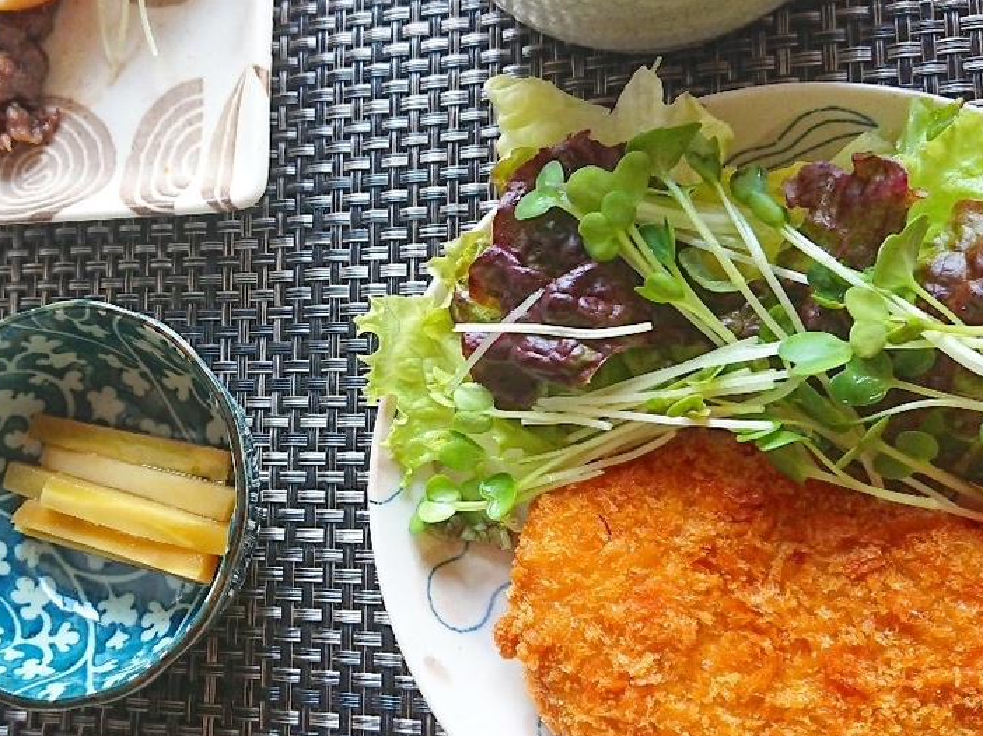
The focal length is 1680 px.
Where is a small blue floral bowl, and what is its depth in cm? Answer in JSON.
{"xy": [20, 575], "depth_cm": 38.4}
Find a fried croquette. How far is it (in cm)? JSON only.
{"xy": [784, 656], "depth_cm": 31.0}
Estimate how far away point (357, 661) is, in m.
0.36
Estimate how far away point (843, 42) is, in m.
0.35
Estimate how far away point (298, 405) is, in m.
0.38
